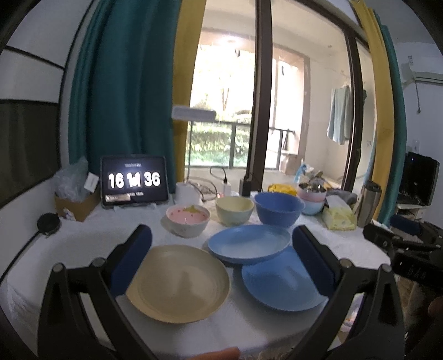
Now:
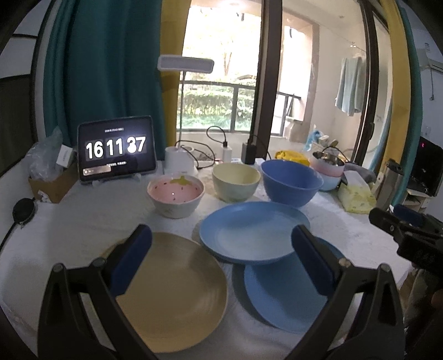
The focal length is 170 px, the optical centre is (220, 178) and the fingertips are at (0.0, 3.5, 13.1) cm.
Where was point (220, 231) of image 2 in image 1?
[223, 245]
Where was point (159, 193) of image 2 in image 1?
[174, 217]
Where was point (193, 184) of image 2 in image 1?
[201, 212]
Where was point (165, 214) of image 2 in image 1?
[179, 233]
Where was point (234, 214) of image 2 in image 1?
[234, 233]
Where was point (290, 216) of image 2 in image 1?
[278, 234]
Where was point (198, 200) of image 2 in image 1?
[205, 224]
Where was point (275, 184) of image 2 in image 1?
[265, 210]
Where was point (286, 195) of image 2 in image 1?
[274, 218]
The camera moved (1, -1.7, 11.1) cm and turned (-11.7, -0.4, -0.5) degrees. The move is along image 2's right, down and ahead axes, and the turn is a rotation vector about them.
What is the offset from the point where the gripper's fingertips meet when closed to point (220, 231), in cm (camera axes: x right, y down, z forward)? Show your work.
Same point in image 1: (223, 245)
Lens distortion: too large to triangulate
Depth by eye ≈ 31.4 cm
Right of the camera ≈ 0.0 cm
Down from the camera ≈ 10.1 cm
From the fingertips = (right, down, depth) − fingertips = (0.0, 10.1, 31.4) − (0.0, 3.5, 13.1) = (0.0, 6.6, 18.3) cm
Between the fingers? no
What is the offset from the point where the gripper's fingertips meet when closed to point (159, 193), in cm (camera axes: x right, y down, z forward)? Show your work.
Same point in image 1: (174, 217)
Lens distortion: too large to triangulate
Depth by eye ≈ 35.8 cm
Right of the camera ≈ -13.4 cm
Down from the camera ≈ 3.2 cm
From the fingertips = (right, down, depth) − fingertips = (-13.4, 3.2, 35.8) − (0.0, 3.5, 13.1) = (-13.4, -0.3, 22.7) cm
Between the fingers? no
